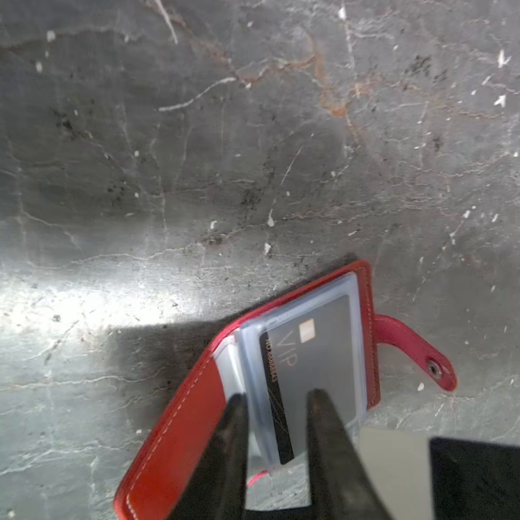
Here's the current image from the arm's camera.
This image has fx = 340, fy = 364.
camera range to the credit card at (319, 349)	7.2 inches
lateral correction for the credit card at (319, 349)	right
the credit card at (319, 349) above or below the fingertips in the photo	above
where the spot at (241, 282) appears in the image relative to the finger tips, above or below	above
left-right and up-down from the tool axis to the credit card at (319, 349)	right by 0.9 inches / down by 2.0 inches
